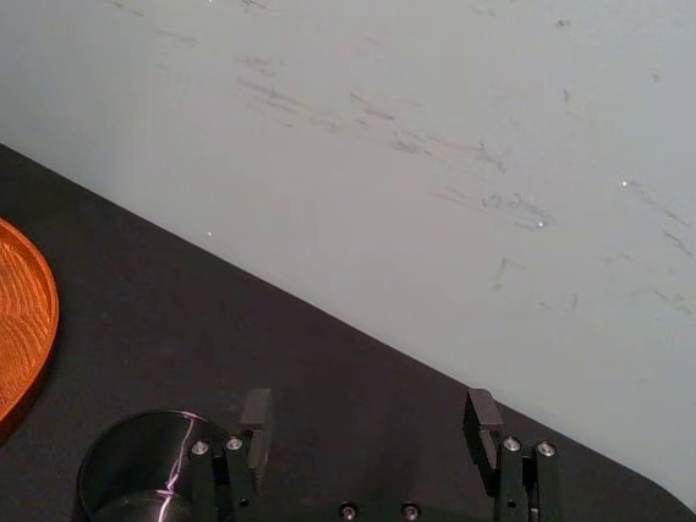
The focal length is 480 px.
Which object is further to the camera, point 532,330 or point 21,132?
point 21,132

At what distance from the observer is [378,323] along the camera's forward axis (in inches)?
16.86

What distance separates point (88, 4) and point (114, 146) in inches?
4.74

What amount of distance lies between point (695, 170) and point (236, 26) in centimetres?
34.6

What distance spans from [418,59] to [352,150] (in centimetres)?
8.4

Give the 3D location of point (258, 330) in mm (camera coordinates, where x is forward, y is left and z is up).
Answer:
(386, 71, -56)

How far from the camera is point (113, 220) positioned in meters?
0.451

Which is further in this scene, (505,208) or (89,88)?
(89,88)

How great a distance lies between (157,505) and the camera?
9.36 inches

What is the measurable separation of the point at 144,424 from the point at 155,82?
0.314 m

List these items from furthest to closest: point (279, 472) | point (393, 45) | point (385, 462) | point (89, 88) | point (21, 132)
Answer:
point (21, 132), point (89, 88), point (393, 45), point (385, 462), point (279, 472)

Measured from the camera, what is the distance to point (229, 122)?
1.337 ft

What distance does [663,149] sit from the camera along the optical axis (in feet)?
1.025

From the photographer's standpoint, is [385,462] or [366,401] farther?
[366,401]

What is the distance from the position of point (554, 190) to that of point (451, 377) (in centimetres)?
18.2

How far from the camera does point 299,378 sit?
35.6cm

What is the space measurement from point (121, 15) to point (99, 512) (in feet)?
1.250

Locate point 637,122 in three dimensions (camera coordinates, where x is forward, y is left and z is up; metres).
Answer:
(0.312, -0.191, 0.091)

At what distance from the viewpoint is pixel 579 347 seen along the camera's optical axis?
0.378m

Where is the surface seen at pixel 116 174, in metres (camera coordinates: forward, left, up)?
(0.465, 0.223, 0.084)

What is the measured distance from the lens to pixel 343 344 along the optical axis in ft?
1.346

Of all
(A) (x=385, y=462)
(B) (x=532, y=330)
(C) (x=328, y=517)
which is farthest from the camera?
(B) (x=532, y=330)

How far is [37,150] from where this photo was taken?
48.8cm
